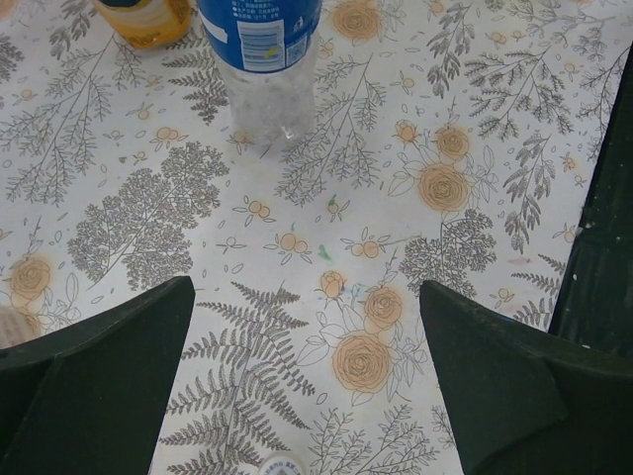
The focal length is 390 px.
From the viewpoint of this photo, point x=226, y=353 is 26 cm away.
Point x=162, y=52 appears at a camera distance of 32 cm.
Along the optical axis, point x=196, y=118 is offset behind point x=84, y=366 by 23 cm.
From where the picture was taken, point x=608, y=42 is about 35 cm away.
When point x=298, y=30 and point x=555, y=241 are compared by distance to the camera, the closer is point x=298, y=30.
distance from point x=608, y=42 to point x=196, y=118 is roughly 37 cm
